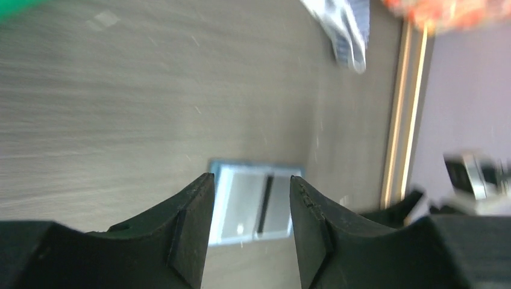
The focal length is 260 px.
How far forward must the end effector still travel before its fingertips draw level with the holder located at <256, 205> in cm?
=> roughly 7.7 centimeters
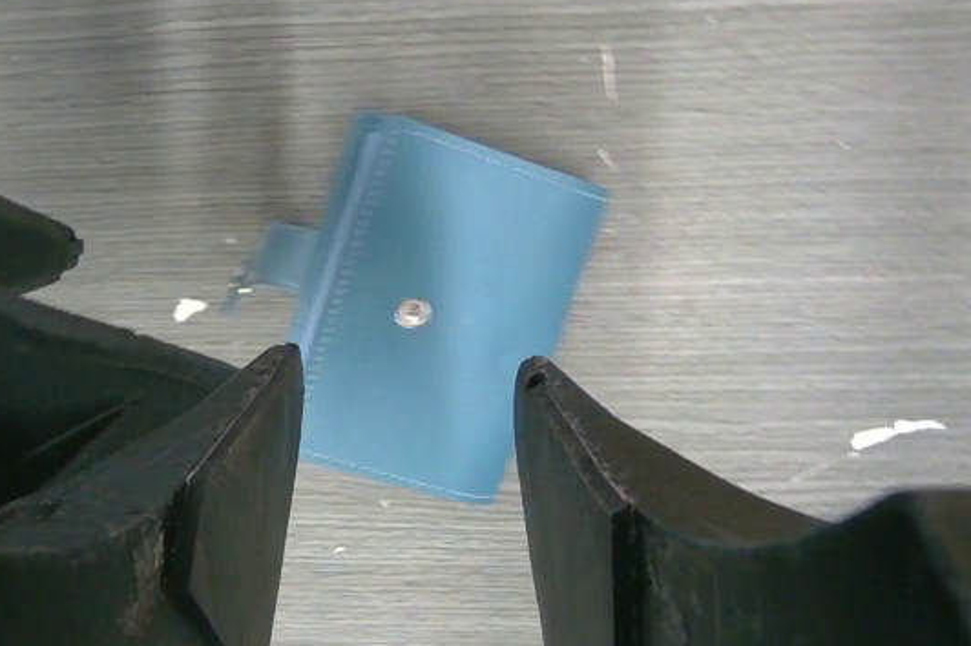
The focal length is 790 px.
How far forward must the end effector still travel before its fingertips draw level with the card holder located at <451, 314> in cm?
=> roughly 5.6 centimeters
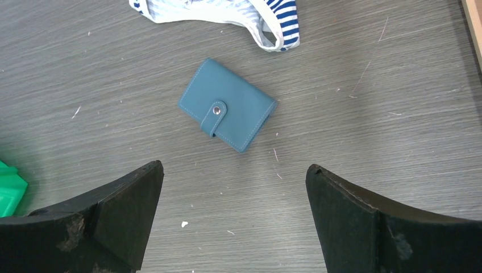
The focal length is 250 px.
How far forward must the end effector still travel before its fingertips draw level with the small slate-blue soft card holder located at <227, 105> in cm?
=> roughly 13.6 centimeters
